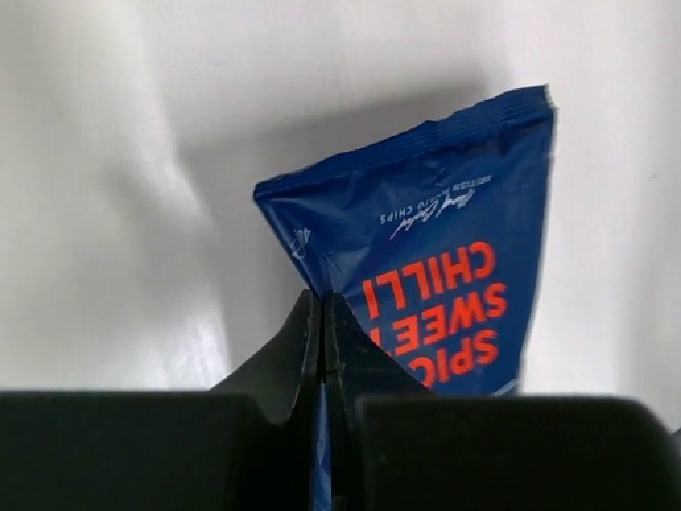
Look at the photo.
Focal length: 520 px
Distance of point (184,152) from the lens?
(A) 17 cm
(B) 8 cm
(C) 4 cm
(D) 2 cm
=> (A)
In this picture, how far from the camera is point (367,136)?
(A) 36 cm
(B) 11 cm
(C) 20 cm
=> (C)
Tell me the distance between the camera and point (306,149).
(A) 154 cm
(B) 19 cm
(C) 38 cm
(D) 76 cm
=> (B)
What's the depth to point (450,137)?
(A) 16 cm
(B) 26 cm
=> (A)
What is the distance between the camera and point (327,206)?
(A) 27 cm
(B) 15 cm
=> (B)
Camera distance of point (20,226)?
(A) 26 cm
(B) 15 cm
(C) 9 cm
=> (B)
What depth would a depth sensor at the camera report for point (341,285)?
(A) 10 cm
(B) 7 cm
(C) 5 cm
(D) 15 cm
=> (D)
